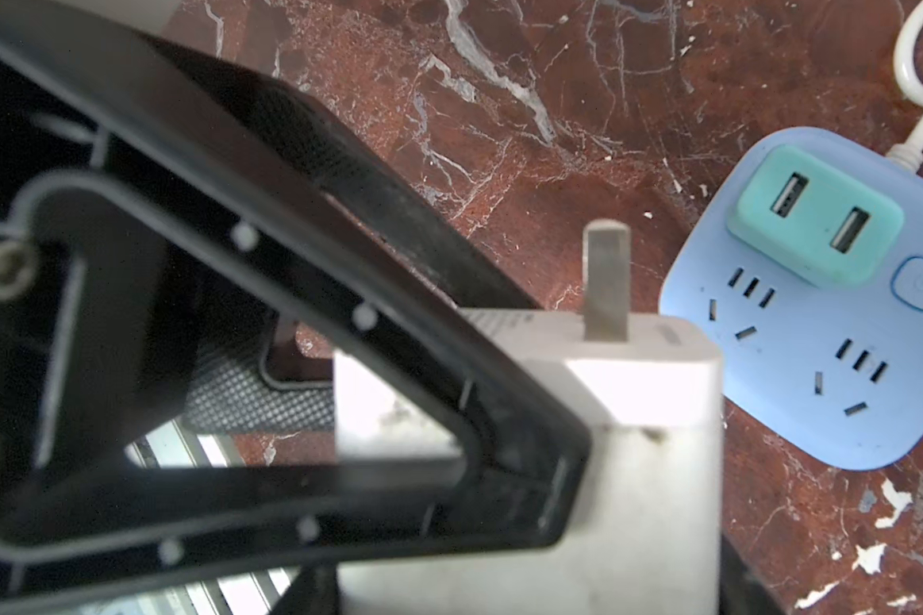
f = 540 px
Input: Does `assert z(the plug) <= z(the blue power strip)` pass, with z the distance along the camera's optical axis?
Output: yes
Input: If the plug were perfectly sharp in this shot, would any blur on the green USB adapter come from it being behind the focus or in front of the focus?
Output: behind the focus
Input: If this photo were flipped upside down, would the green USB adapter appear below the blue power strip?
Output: yes
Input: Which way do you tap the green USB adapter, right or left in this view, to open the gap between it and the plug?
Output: right
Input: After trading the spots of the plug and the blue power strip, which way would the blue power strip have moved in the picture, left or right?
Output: left
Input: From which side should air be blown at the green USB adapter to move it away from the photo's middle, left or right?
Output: left
